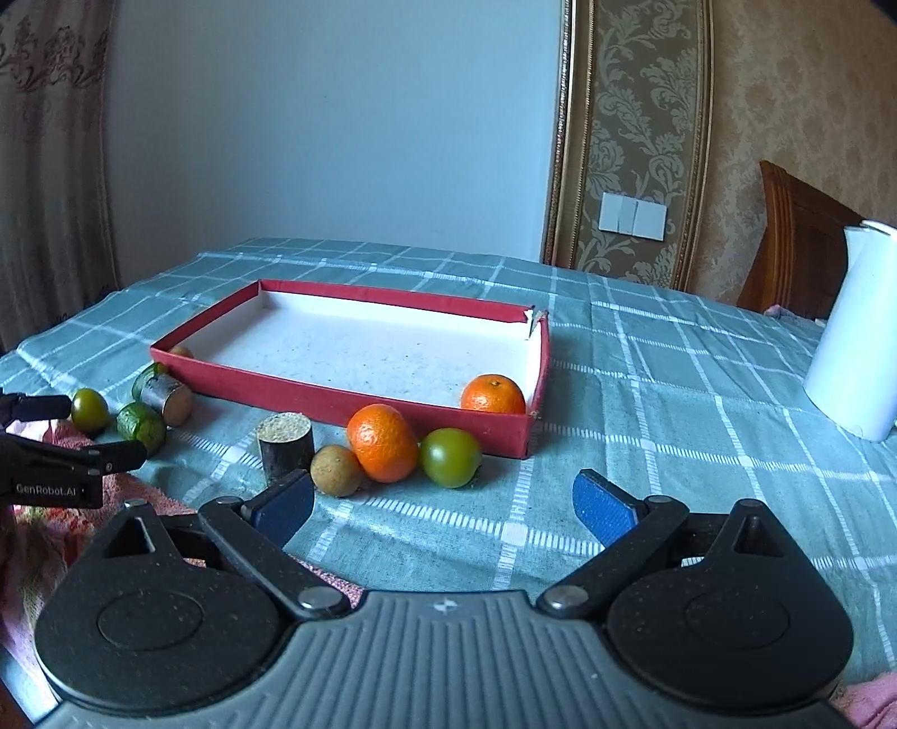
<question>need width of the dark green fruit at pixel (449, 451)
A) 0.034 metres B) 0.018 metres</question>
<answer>A) 0.034 metres</answer>
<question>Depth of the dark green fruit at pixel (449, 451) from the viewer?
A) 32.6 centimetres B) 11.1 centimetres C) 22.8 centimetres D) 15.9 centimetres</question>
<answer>C) 22.8 centimetres</answer>
